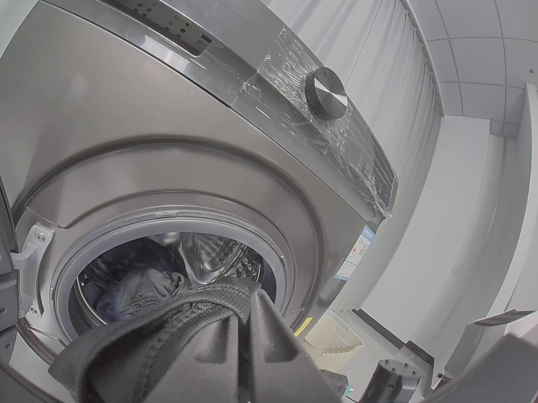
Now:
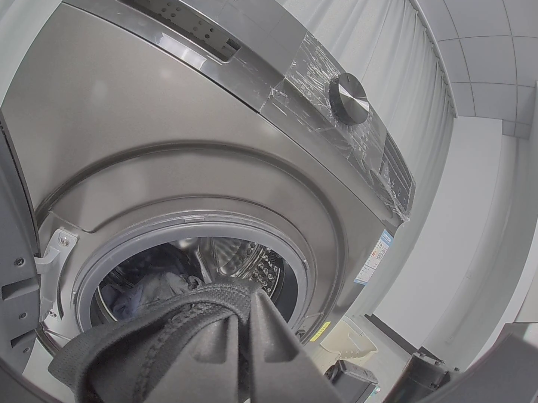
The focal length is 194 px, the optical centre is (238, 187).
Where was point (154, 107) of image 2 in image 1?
[124, 103]
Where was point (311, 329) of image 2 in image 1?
[292, 325]
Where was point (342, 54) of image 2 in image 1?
[329, 51]
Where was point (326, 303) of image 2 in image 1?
[307, 299]
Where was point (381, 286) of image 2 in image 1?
[368, 281]
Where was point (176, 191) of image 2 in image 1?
[148, 187]
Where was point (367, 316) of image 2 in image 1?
[355, 311]
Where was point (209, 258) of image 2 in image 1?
[193, 254]
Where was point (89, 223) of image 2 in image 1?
[66, 218]
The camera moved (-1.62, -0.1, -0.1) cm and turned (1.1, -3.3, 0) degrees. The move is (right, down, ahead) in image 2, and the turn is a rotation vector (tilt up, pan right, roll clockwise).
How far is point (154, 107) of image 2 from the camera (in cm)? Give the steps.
In image 1: (124, 103)
Lens distortion: too large to triangulate
Depth by eye ≈ 14.1 cm
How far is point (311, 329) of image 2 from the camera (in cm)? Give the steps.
In image 1: (292, 325)
Lens distortion: too large to triangulate
Depth by eye ≈ 30.5 cm
